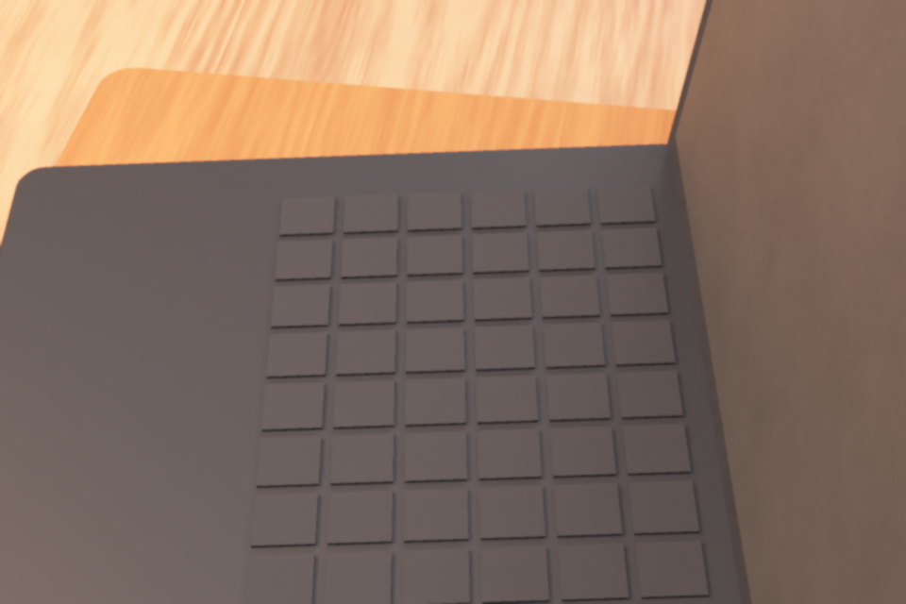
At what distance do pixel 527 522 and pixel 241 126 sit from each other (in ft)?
0.648

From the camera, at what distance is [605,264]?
487 mm

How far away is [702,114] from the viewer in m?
0.481

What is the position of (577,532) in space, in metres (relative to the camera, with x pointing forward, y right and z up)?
(0.420, 0.031, -0.057)

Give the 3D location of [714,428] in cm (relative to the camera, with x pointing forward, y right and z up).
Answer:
(44.2, 6.8, -3.3)

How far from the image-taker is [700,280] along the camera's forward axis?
0.468 meters

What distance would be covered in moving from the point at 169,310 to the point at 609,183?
137 millimetres

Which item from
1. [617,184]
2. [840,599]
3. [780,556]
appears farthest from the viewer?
[617,184]

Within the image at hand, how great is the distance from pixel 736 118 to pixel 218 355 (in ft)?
0.507

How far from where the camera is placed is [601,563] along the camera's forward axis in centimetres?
41.3

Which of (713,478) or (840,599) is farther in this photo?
(713,478)

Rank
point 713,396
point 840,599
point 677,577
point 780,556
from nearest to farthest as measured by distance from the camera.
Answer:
point 840,599 → point 780,556 → point 677,577 → point 713,396

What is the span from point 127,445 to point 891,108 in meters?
0.222

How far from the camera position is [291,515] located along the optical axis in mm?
427

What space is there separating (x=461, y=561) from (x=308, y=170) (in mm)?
157

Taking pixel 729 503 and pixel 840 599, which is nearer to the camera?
pixel 840 599

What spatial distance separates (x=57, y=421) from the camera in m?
0.454

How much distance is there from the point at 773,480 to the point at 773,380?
0.023 metres

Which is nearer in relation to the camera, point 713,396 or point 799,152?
point 799,152

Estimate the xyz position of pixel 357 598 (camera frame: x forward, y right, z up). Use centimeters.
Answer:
(40.8, -2.3, -7.1)

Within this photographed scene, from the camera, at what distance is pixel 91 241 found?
50.4 cm

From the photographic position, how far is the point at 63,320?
0.481 metres

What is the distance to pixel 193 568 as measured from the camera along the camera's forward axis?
41.8cm
